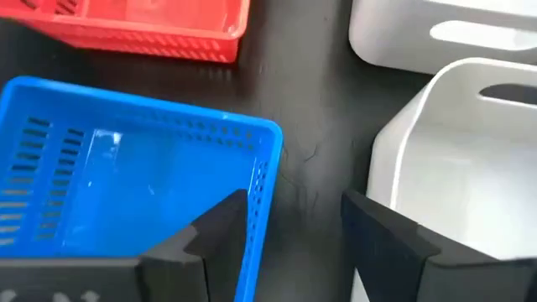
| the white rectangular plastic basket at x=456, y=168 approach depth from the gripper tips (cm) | 7.6 |
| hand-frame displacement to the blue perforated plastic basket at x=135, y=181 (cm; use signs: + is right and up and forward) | [-10.4, -2.7, +7.3] |
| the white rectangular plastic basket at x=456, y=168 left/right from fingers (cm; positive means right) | +11.8 |
